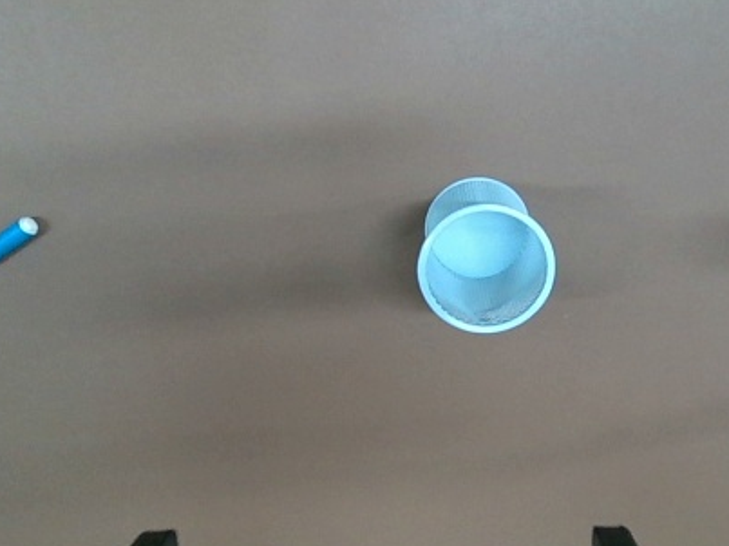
Q1. What is the distance between the spot at 279,78 and the spot at 232,304, measured point to point?
[1] 16 inches
[2] 7 inches
A1. 2

Q2. Please tell me whether the spot at 279,487 or the spot at 717,338 is farther from the camera.
[1] the spot at 279,487
[2] the spot at 717,338
A2. 1

Q3. How far back from the lens is the spot at 451,138?
[1] 4 inches
[2] 7 inches
[3] 12 inches
[4] 21 inches
A3. 4

Q4. So how far is the spot at 279,487 from the spot at 532,539?
[1] 9 inches
[2] 15 inches
[3] 6 inches
A4. 1

